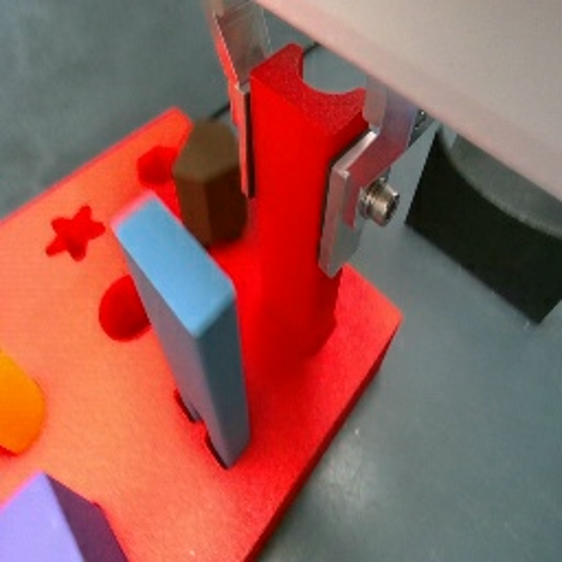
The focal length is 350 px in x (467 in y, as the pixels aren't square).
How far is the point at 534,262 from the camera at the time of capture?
9.64 inches

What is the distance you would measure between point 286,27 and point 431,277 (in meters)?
0.289

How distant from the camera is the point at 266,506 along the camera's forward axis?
16.0cm

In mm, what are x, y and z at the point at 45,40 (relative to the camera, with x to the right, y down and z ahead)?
(-190, -151, 281)

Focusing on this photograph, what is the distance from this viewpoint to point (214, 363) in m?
0.101

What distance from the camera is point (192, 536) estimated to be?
6.07 inches

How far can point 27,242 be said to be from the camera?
0.229 metres

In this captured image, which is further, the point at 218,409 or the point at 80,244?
the point at 80,244

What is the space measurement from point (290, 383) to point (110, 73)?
0.272 meters

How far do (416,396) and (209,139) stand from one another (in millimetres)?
187

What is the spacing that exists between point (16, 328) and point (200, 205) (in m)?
0.122

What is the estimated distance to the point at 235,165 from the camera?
0.631 ft

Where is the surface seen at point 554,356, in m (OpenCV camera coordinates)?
(0.209, 0.041, 0.254)

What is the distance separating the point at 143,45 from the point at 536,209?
0.380 metres

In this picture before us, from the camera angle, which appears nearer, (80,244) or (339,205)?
(339,205)

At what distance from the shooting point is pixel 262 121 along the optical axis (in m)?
0.130

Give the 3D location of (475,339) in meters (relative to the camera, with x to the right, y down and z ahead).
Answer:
(0.153, 0.032, 0.260)

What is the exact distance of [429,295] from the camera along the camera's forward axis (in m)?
0.277

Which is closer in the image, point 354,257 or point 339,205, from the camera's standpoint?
point 339,205

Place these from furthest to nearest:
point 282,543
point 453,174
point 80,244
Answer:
point 453,174, point 80,244, point 282,543

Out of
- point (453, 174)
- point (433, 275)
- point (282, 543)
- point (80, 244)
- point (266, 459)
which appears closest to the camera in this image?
point (266, 459)

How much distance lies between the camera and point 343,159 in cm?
11.1

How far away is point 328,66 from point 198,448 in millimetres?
387
